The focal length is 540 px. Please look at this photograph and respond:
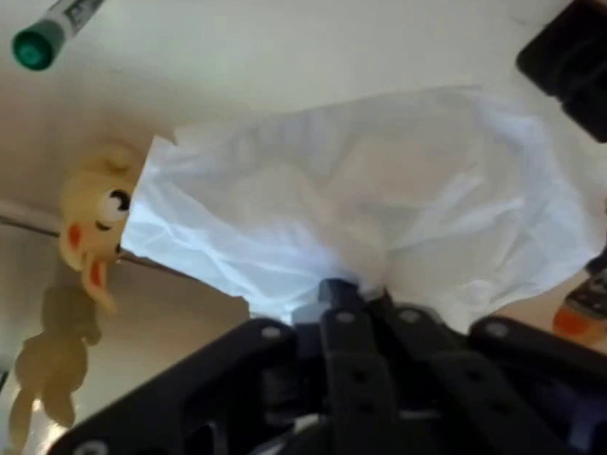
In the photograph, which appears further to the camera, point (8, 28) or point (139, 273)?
point (139, 273)

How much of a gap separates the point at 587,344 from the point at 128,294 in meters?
0.484

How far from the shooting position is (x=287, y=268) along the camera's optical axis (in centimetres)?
15.2

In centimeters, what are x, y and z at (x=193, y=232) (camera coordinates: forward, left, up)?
(14.9, 3.1, -0.2)

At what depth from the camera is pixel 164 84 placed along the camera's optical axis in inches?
14.68

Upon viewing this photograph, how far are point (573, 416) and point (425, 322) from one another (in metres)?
0.034

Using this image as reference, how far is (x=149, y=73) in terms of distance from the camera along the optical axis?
366mm

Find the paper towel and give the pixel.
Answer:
(425, 197)

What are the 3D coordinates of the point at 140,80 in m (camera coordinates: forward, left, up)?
(0.370, 0.116, 0.104)

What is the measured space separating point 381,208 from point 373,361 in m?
0.054

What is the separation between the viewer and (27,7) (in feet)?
1.081

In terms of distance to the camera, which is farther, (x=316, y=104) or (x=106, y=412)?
(x=316, y=104)

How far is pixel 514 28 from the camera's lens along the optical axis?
0.377m

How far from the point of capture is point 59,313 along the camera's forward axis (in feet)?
1.477

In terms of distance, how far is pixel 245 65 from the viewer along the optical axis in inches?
14.58

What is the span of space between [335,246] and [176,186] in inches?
1.91

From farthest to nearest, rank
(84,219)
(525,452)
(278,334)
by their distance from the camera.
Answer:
(84,219) > (278,334) > (525,452)

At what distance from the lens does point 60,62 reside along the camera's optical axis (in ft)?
1.167
